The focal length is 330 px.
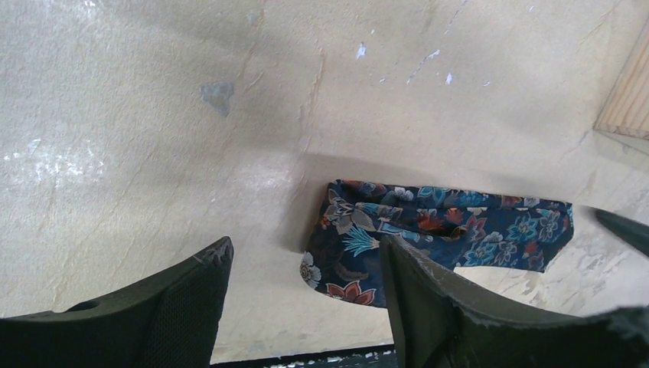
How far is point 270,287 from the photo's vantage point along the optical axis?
0.739 ft

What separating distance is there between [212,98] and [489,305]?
152 millimetres

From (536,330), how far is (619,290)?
2.064 feet

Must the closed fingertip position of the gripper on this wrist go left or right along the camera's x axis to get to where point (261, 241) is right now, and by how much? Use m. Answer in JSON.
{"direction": "left", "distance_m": 0.036}

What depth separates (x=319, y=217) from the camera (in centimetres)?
20.0

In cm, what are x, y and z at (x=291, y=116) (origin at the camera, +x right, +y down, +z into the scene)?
(-2.2, -4.0, 18.7)

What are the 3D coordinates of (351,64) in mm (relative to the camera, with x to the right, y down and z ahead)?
(13, -71, 191)

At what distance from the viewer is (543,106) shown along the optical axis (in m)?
0.273

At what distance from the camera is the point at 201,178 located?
17.9 cm

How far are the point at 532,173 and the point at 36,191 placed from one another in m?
0.356

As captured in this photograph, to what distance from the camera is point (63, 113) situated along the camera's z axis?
144mm

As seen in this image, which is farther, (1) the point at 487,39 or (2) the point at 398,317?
(1) the point at 487,39

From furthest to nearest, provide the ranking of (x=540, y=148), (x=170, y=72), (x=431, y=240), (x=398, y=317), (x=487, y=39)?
1. (x=540, y=148)
2. (x=487, y=39)
3. (x=431, y=240)
4. (x=170, y=72)
5. (x=398, y=317)

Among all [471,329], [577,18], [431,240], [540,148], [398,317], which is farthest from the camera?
[540,148]

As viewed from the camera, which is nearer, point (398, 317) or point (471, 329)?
point (471, 329)

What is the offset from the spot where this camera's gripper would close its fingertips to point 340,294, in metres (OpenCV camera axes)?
(0.014, 0.037, 0.042)

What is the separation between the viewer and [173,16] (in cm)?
14.8

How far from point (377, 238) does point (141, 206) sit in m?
0.127

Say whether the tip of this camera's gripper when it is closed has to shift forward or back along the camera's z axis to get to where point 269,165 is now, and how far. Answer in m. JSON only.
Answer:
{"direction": "forward", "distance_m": 0.044}

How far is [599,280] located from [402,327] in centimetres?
48.7

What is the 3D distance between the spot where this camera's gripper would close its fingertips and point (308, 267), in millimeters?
55

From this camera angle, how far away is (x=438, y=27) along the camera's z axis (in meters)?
0.206

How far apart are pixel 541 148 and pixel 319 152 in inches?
8.50

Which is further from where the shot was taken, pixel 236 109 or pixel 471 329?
pixel 236 109

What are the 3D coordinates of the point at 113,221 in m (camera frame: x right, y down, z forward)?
(-0.112, 0.018, 0.169)

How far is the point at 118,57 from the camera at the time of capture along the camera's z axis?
145 millimetres

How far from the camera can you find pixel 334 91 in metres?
0.193
